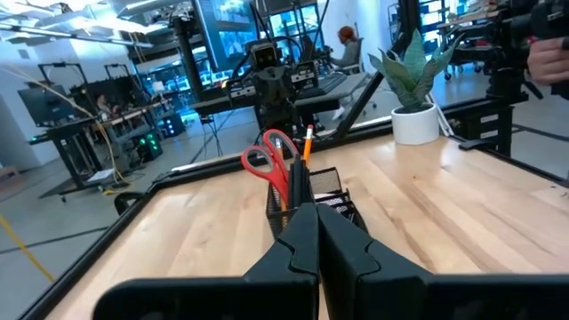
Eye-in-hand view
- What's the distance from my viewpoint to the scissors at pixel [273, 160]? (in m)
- ~0.379 metres
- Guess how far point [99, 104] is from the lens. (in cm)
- ~404.2 centimetres
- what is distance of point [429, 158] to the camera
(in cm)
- ~56.3 centimetres
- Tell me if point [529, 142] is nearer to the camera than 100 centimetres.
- no
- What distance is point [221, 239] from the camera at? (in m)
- ~0.468 metres
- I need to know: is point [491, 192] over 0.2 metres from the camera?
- yes
